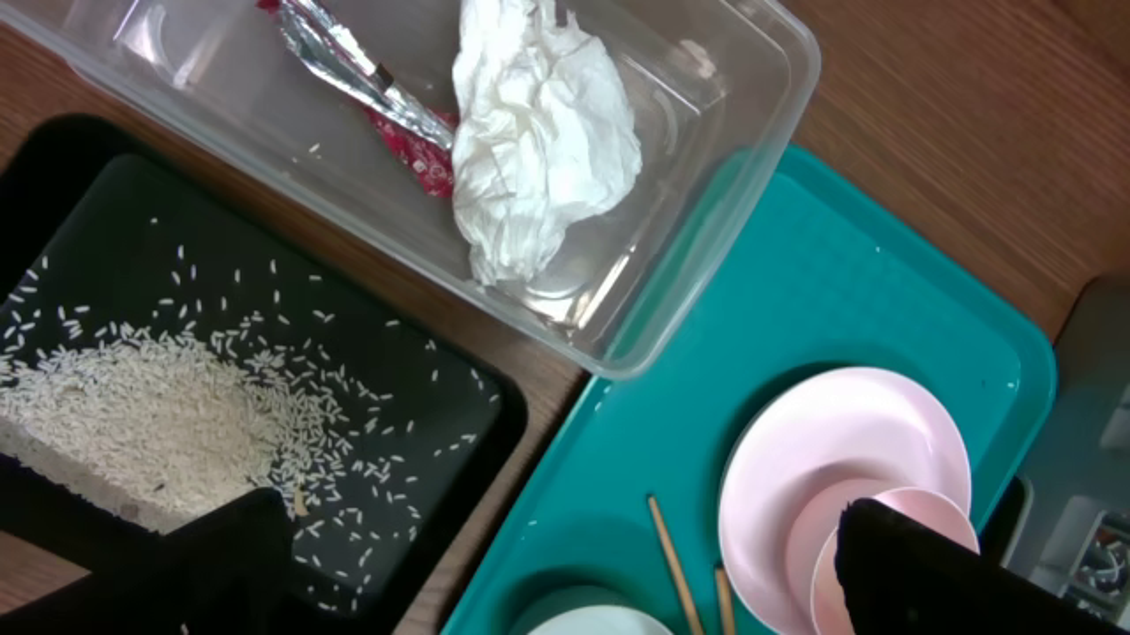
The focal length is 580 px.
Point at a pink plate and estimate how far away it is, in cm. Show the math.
Location: (857, 425)
Opposite edges: (726, 565), (940, 404)
Apparent size = √((940 - 726)² + (565 - 404)²) = 268 px
Actual size ≈ 18.3 cm
Depth = focal length · actual size / apparent size = 580 · 18.3 / 268 = 39.6 cm
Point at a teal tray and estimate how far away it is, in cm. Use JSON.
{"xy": [834, 293], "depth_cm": 38.6}
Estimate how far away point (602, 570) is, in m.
0.366
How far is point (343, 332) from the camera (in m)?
0.325
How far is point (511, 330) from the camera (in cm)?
34.6
